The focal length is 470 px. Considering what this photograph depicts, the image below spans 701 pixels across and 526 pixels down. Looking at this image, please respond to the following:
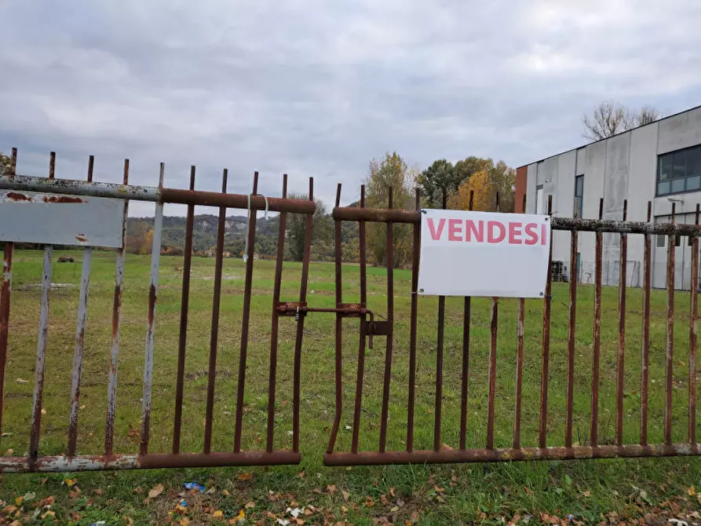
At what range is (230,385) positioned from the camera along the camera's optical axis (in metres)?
5.60

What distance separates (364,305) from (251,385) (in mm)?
2878

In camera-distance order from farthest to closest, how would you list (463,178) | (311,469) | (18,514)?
(463,178), (311,469), (18,514)

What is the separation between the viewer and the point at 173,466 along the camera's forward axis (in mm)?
3068

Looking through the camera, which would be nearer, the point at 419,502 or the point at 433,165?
the point at 419,502

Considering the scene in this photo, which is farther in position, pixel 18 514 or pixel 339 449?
pixel 339 449

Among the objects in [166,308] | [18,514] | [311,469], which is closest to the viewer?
[18,514]

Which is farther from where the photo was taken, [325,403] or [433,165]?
[433,165]

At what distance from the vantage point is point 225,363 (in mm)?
6590

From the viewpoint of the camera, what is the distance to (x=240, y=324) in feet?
30.1

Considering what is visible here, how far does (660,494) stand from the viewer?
3.43 m

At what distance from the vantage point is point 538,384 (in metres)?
6.07

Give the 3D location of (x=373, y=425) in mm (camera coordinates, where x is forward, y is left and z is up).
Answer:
(4441, -214, -1525)

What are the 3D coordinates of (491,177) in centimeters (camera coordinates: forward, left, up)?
(5259, -1574, 958)

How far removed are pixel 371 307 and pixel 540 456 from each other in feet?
26.4

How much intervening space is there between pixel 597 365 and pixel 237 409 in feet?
8.91

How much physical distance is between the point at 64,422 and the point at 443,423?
11.3ft

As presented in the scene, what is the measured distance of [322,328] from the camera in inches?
349

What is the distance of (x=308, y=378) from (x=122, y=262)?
3372 millimetres

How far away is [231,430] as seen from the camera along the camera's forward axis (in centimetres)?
419

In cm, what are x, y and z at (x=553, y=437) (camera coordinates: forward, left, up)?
(427, -183, -158)

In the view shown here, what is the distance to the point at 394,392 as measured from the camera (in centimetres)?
550

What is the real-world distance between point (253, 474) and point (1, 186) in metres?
2.48
